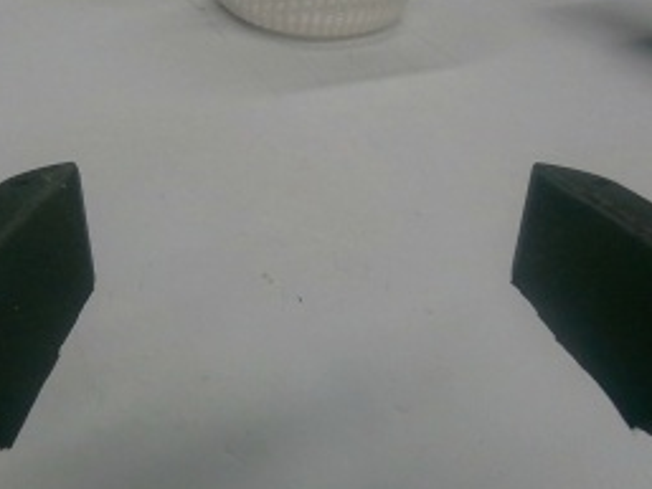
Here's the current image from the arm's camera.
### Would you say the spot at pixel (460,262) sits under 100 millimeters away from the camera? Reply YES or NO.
NO

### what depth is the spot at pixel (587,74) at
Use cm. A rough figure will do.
35 centimeters

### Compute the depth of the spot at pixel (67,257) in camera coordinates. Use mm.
88 millimeters

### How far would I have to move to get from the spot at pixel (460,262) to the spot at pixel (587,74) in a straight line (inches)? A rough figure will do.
8 inches

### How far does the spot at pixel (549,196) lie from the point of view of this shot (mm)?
96 millimeters

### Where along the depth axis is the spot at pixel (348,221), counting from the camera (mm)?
217 millimeters

